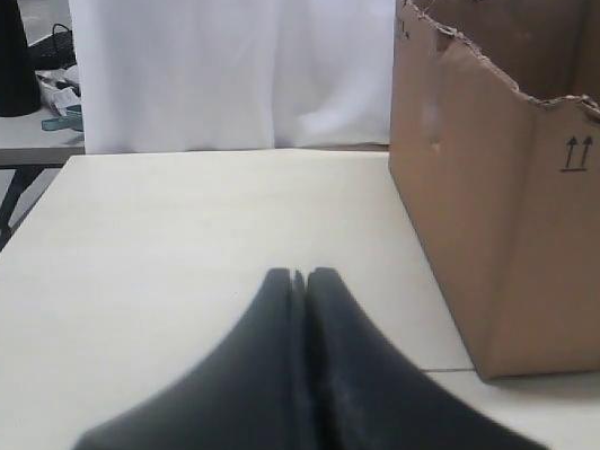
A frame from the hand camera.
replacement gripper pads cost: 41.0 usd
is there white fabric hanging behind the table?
yes, there is
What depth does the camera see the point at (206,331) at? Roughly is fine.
17 inches
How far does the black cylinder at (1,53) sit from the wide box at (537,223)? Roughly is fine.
35 inches
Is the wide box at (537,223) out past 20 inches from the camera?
no
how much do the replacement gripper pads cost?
the replacement gripper pads cost 41.0 usd.
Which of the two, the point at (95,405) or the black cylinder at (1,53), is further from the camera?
the black cylinder at (1,53)
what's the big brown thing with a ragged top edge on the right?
a cardboard box
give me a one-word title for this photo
workspace
